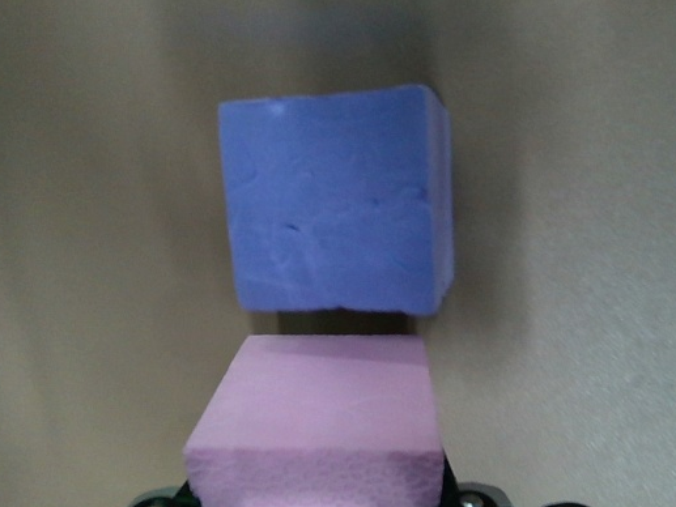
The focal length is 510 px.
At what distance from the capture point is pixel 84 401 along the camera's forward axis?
23.4 centimetres

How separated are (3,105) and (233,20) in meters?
0.116

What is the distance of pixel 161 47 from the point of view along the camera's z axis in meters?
0.202

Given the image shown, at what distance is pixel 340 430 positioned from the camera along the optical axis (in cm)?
11.2

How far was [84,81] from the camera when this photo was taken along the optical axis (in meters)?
0.214

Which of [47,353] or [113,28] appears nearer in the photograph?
[113,28]

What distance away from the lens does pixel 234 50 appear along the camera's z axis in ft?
0.633

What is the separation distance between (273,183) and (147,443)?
0.154 meters

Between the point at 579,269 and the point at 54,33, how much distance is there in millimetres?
226

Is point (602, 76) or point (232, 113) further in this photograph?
point (602, 76)

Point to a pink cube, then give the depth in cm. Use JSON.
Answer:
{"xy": [322, 450], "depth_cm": 10.7}

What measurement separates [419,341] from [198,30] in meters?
0.143

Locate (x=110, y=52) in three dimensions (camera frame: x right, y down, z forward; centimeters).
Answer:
(-9.1, -8.1, 20.9)

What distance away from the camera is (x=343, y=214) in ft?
0.429

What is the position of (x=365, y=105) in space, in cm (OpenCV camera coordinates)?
(0.7, -3.6, 12.5)

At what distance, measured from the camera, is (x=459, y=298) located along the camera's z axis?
0.178 metres

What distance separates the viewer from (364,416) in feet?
0.385

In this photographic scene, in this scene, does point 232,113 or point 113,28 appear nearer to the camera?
point 232,113
